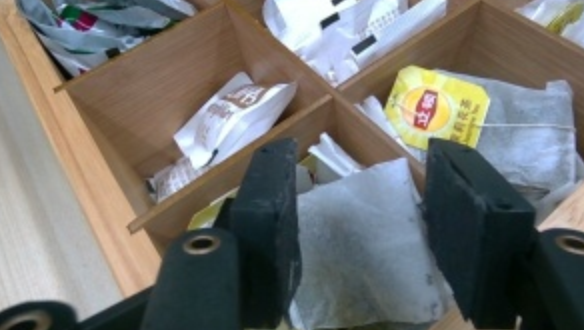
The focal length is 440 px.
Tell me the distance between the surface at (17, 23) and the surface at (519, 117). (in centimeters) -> My estimate is 19.9cm.
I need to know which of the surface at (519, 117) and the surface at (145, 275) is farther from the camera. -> The surface at (519, 117), by depth.
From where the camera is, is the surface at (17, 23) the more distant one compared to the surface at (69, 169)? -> yes
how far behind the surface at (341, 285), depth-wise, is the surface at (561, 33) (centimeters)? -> Depth difference is 4.2cm.
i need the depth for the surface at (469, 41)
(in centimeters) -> It's about 16.0cm away.
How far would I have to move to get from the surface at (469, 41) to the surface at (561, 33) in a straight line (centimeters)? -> About 3.7cm apart.
